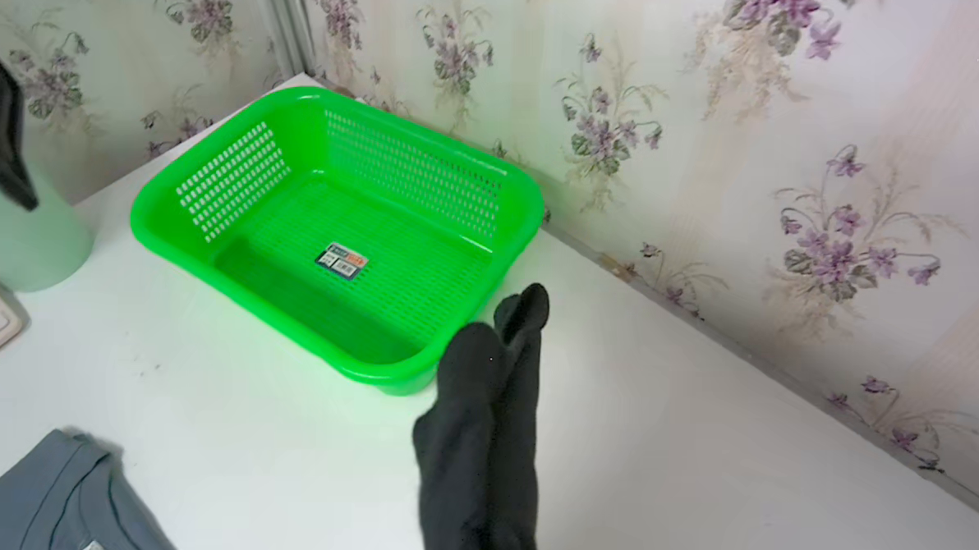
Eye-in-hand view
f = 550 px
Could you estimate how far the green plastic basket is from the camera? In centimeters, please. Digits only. 64.5
